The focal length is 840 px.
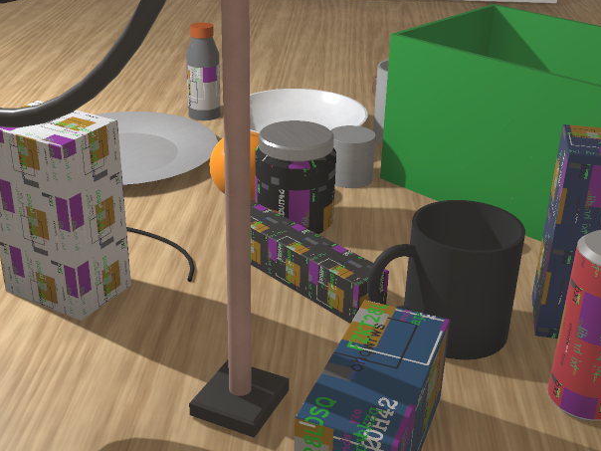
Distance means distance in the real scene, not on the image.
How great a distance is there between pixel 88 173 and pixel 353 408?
299 mm

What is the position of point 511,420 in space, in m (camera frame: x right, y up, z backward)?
(0.153, -0.142, -0.613)

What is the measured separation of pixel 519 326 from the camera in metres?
0.719

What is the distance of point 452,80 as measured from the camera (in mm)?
861

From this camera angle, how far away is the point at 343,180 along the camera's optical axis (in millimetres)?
947

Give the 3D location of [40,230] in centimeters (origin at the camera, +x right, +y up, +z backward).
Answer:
(-21.5, -0.4, -68.5)

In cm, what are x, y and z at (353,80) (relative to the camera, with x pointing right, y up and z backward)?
(8.2, 22.4, -129.1)

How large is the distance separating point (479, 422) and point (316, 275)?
19.2 centimetres

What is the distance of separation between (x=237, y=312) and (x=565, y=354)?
23.6cm

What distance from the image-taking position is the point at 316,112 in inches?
44.21

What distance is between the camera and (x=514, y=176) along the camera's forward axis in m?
0.847

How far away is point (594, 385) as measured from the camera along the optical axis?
1.953 ft

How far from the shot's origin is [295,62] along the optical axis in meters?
1.366

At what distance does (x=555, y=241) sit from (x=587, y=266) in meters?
0.100

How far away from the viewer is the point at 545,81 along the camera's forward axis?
788 millimetres

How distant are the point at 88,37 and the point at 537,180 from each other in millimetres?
933

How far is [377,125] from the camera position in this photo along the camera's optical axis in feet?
3.478
